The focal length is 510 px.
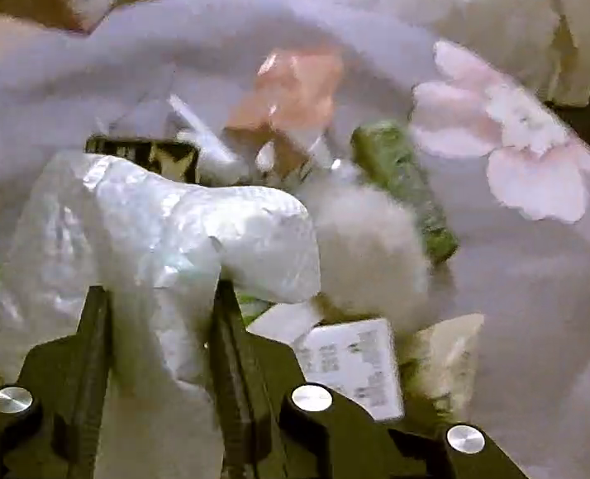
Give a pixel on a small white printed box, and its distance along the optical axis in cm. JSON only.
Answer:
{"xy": [357, 363], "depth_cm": 18.1}

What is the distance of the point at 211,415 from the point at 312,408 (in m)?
0.033

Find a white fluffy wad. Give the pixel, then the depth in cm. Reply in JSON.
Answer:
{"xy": [363, 244], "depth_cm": 20.2}

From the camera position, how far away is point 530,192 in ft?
0.899

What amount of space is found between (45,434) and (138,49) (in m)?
0.312

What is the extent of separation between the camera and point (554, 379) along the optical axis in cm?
22.4

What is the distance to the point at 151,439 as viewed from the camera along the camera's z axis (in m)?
0.113

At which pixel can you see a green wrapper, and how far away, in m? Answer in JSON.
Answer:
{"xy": [406, 182], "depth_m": 0.262}

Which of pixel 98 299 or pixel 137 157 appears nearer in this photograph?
pixel 98 299

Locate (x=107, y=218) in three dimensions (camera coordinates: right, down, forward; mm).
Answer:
(-48, -5, 126)

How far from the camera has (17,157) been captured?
0.280 metres

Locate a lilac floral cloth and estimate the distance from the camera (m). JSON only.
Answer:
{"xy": [561, 292], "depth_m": 0.242}

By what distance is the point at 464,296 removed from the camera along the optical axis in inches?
9.78

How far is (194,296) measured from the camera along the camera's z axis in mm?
110

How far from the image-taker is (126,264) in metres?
0.115

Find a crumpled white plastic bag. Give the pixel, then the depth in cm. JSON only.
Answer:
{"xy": [149, 244], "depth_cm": 11.6}

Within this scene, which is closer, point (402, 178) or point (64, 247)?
point (64, 247)

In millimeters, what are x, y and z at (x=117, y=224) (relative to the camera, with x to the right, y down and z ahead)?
(-44, -4, 123)

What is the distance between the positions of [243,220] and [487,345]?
0.550 feet

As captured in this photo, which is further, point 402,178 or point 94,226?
point 402,178

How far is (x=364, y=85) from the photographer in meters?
0.317

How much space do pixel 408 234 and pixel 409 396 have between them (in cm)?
6.7
